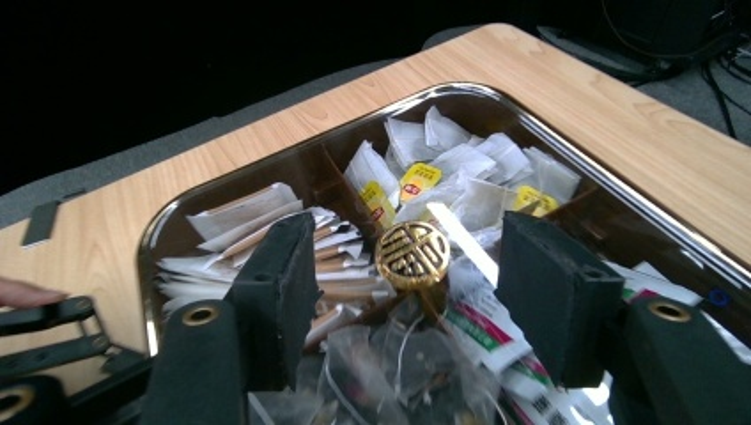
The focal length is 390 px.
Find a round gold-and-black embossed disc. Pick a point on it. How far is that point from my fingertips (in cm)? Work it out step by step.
Where the fingertips would meet: at (405, 234), depth ≈ 11.2 cm
Round gold-and-black embossed disc: at (413, 250), depth ≈ 16.8 cm
Ahead = object depth - fingertip depth = 16.8 - 11.2 = 5.6 cm
Right of the fingertips ≈ 0.8 cm
Down from the fingertips ≈ 1.0 cm
Distance = √(ahead² + right² + down²) = √(5.6² + 0.8² + 1.0²) = 5.7 cm
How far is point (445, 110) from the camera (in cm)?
28.8
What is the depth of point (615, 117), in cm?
32.8
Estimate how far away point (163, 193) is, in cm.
33.4
